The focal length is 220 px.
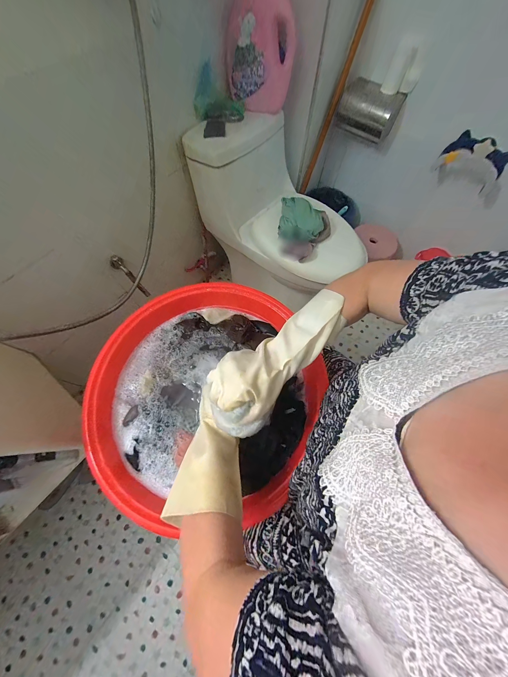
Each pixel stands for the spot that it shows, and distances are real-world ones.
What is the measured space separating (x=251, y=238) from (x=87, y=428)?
32.27 inches

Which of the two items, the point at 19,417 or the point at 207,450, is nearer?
the point at 207,450

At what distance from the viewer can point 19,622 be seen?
2.475 feet

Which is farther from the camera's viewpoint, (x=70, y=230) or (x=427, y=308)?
(x=70, y=230)

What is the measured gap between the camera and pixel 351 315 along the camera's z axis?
0.35 meters

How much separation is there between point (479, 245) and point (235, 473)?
1.42m

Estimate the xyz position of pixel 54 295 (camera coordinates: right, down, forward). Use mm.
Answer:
(-755, -164, 838)

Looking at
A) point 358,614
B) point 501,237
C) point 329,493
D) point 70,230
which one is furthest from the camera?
point 501,237

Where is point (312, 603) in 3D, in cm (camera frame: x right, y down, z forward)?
(4.1, 18.3, 15.3)

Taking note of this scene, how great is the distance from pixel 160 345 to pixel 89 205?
2.016 feet

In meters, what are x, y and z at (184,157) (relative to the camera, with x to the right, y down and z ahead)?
(-0.242, -0.630, 0.773)

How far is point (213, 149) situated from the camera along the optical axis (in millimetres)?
773

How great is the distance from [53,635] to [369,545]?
4.251ft

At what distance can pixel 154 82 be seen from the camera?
0.59 metres

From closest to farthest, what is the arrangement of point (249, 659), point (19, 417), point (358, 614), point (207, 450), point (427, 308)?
1. point (358, 614)
2. point (249, 659)
3. point (427, 308)
4. point (207, 450)
5. point (19, 417)

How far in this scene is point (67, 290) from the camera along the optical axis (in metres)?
0.86

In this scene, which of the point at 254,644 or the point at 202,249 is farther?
the point at 202,249

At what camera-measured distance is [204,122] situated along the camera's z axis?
711mm

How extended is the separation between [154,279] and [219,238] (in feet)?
1.26

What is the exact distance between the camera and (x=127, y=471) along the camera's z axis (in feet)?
1.52

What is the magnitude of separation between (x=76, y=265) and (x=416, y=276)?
107.3 centimetres

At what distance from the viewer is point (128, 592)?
0.79m

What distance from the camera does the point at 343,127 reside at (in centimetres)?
94.2
